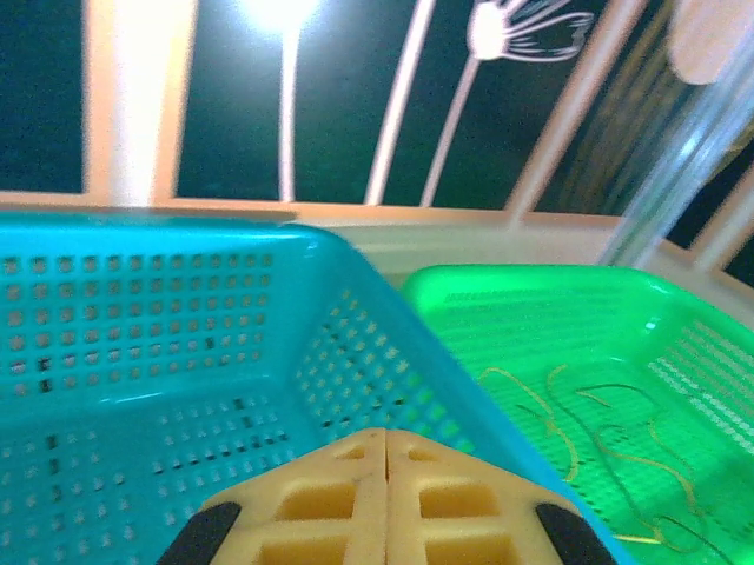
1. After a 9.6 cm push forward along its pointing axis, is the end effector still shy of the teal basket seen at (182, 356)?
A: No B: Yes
B
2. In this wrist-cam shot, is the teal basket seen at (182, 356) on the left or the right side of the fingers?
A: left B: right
A
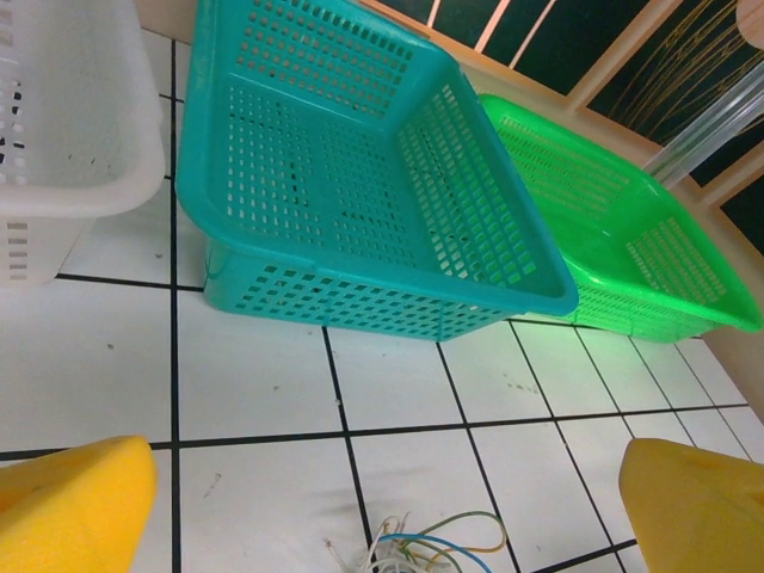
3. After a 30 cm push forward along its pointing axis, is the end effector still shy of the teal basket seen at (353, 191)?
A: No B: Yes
B
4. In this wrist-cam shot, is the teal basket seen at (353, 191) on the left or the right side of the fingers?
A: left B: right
A
